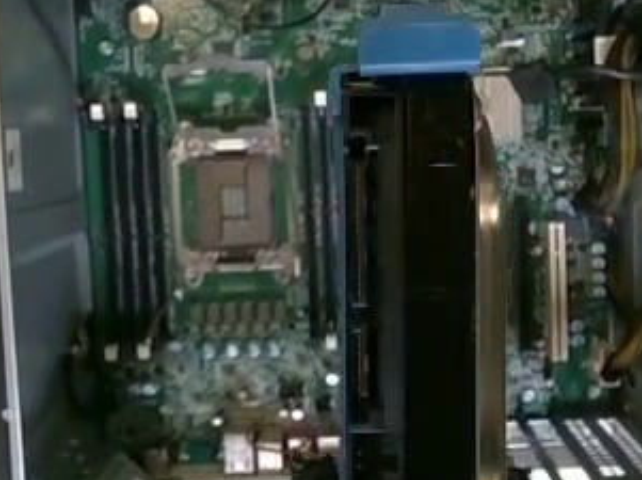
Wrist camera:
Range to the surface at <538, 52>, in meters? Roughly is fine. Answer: Around 0.51m
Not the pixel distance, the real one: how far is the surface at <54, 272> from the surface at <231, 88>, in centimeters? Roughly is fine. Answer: Around 15cm
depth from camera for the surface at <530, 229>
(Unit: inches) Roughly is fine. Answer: Around 20in
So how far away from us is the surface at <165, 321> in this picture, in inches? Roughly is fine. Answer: Around 21in
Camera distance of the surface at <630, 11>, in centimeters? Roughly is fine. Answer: Around 46cm
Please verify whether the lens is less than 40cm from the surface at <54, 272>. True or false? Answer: False
